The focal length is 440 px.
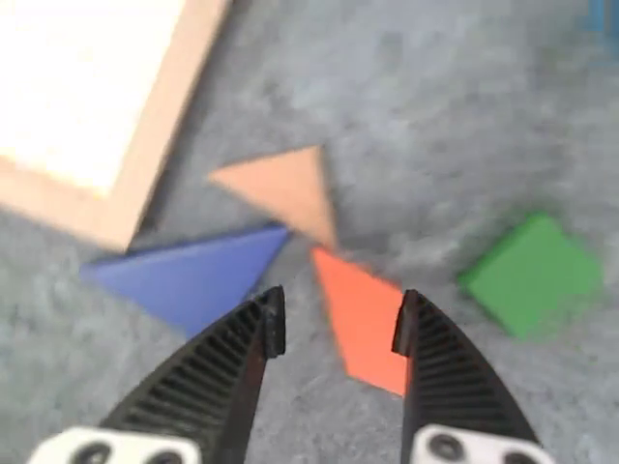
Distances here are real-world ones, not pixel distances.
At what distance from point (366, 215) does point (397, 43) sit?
54 mm

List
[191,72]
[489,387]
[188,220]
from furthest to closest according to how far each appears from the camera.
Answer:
[188,220], [191,72], [489,387]

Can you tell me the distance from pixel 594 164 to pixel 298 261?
10.6cm

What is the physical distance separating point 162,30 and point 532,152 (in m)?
0.12

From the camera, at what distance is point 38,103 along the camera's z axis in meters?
0.12

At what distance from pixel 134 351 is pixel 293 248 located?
6.5 cm

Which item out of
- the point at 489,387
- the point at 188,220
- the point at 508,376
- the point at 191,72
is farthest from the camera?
the point at 508,376

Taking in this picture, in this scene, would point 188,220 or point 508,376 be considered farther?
point 508,376

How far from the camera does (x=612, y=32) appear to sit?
0.451 ft

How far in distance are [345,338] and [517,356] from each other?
0.231ft

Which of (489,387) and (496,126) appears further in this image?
(496,126)

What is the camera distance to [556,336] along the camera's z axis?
0.17 meters

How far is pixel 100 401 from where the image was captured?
0.512 feet

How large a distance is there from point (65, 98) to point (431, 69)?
0.11 metres

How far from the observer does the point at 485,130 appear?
5.62 inches

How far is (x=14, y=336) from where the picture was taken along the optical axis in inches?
5.77

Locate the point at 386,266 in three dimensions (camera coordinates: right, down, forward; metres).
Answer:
(0.028, 0.014, 0.153)

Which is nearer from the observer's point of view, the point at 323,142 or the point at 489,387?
the point at 489,387

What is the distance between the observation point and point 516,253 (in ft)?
0.49

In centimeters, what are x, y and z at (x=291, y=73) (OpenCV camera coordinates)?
(-0.4, -4.6, 13.1)

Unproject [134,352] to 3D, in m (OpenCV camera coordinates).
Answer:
(-0.059, 0.043, 0.152)

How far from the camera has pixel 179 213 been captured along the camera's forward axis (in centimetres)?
14.0

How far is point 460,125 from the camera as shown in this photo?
0.14 meters
